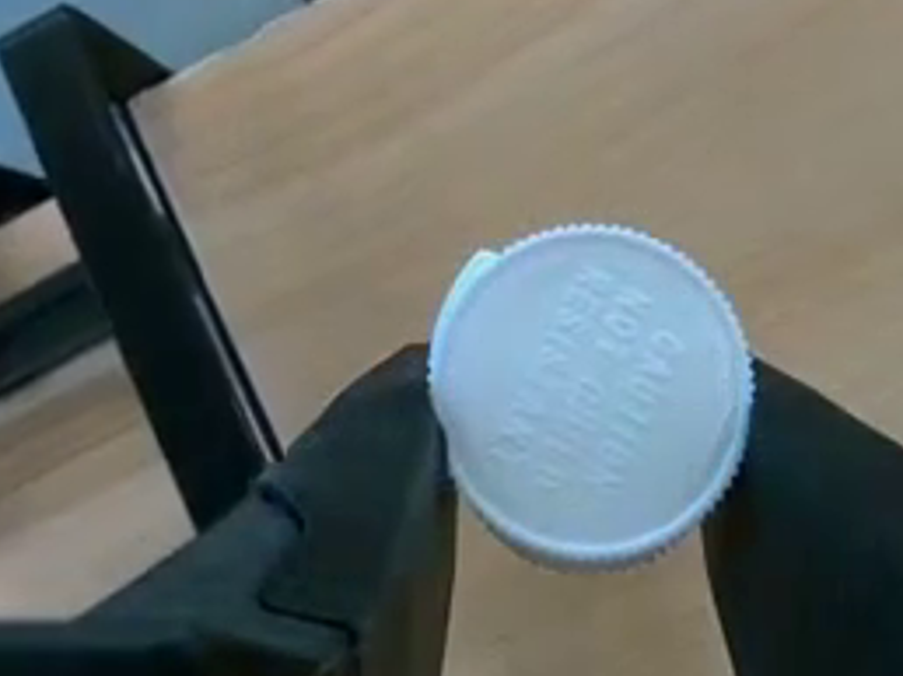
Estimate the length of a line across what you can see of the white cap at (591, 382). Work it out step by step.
Actual size ≈ 2.7 cm
Opposite edges: (551, 233), (640, 558)
Size in the image = sqrt((640 - 551)^2 + (558 - 233)^2) = 337 px
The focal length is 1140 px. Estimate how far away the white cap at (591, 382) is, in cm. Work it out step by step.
Depth = focal length * actual size / size in the image = 1140 * 2.7 / 337 = 9.1 cm
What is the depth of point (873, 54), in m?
0.160
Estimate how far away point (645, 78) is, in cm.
16.4
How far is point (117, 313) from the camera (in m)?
0.138
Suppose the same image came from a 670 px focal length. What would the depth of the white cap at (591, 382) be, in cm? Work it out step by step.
Depth = focal length * actual size / size in the image = 670 * 2.7 / 337 = 5.4 cm
